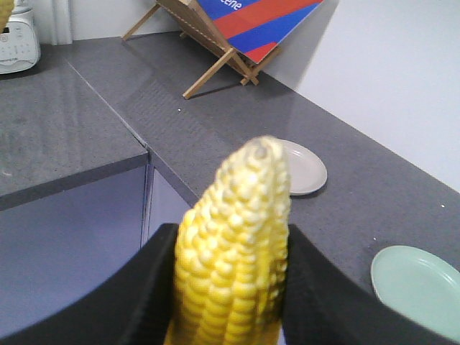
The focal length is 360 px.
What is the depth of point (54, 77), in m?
1.001
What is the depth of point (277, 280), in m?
0.102
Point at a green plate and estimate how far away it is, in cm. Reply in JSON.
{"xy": [415, 283], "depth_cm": 65.1}
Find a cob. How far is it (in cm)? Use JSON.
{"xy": [231, 249], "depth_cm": 9.5}
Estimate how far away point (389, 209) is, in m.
0.819
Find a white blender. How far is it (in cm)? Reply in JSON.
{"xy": [19, 47], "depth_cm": 92.3}
